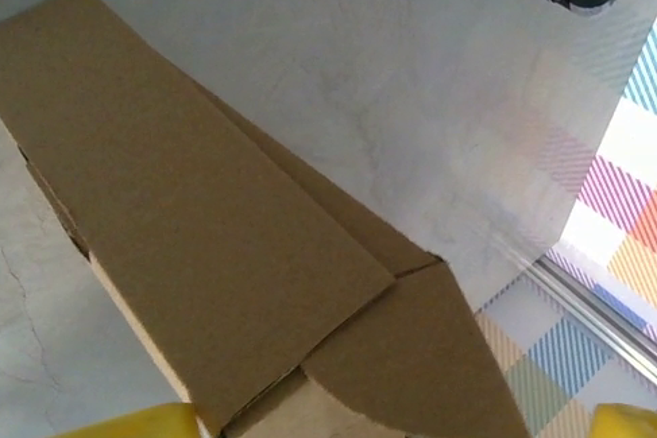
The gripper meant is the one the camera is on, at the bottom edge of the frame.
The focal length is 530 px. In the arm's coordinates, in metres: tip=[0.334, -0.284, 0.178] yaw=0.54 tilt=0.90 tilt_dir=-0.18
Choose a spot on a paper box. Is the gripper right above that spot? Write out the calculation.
Paper box: pixel (321, 341)
Spot straight below the gripper: (392, 429)
Offset right in the picture ≈ 0.000 m
Offset up in the picture ≈ 0.007 m
Picture right, in the arm's axes = (cos(yaw), sin(yaw)) = (cos(0.54), sin(0.54)) = (0.858, 0.514)
Picture up, in the arm's axes = (-sin(yaw), cos(yaw)) = (-0.514, 0.858)
Move = offset right · picture right + offset up · picture up = 0.000 · (0.858, 0.514) + 0.007 · (-0.514, 0.858) = (-0.004, 0.006) m
Goal = tip + move = (0.334, -0.284) + (-0.004, 0.006) = (0.330, -0.278) m
Distance to move = √((-0.004)² + 0.006²) = 0.007 m
Lined up (within 0.02 m)? 0.007 < 0.02, so yes
